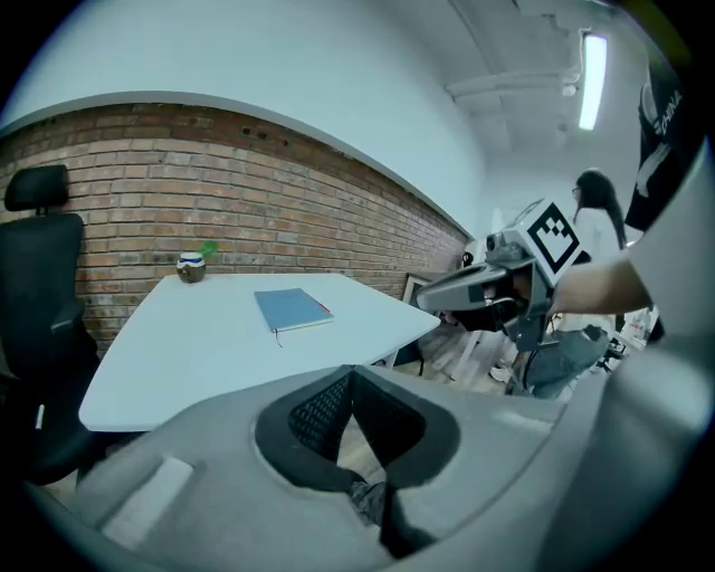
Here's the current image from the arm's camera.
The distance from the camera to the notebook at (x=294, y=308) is four hundred ten millimetres.
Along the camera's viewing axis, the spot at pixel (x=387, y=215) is one thousand two hundred eighteen millimetres out.
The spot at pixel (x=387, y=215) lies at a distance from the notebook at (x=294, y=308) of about one thousand seventy-three millimetres.
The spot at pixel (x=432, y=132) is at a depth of one thousand eighty-four millimetres.
